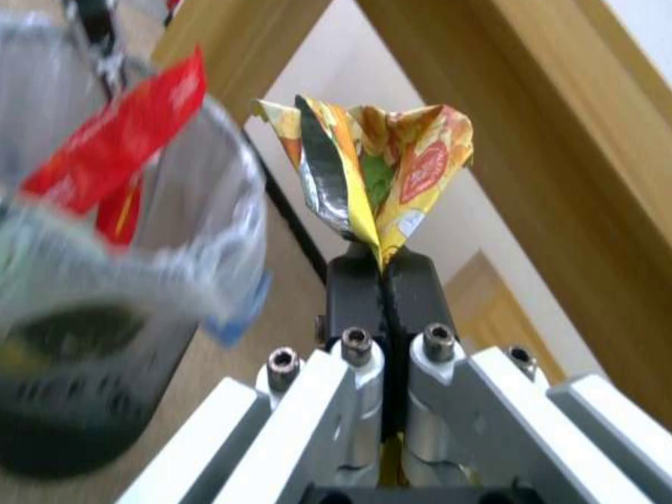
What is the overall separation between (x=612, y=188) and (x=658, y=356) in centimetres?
41.7

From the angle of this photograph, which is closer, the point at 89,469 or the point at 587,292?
the point at 89,469

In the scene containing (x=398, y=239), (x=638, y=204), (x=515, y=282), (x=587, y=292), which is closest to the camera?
(x=398, y=239)

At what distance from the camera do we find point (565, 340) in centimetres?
115.5

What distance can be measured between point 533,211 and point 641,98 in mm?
372

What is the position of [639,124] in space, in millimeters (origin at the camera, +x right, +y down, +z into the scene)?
(413, -130, 489)

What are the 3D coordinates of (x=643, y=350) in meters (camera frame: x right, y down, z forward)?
(0.683, 0.165, 0.803)

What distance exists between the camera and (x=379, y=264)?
128 mm

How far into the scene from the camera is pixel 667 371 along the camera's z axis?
2.588 feet

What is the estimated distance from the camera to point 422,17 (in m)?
0.926

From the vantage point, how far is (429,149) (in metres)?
0.138

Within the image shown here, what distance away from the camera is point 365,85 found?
1.272 m

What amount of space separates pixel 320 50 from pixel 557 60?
3.028 ft

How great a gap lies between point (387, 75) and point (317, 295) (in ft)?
2.014

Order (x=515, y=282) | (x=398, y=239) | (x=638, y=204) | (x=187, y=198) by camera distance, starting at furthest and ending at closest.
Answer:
(x=515, y=282) > (x=638, y=204) > (x=187, y=198) > (x=398, y=239)

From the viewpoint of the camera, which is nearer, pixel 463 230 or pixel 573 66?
pixel 573 66

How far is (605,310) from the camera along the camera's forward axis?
0.828 m

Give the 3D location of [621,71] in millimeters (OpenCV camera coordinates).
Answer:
(389, -184, 490)

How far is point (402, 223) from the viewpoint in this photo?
5.12 inches

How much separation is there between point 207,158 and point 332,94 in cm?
94.2

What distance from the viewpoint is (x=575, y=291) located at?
34.06 inches

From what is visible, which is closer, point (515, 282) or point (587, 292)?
point (587, 292)

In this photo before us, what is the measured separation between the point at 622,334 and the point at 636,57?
54.0 cm
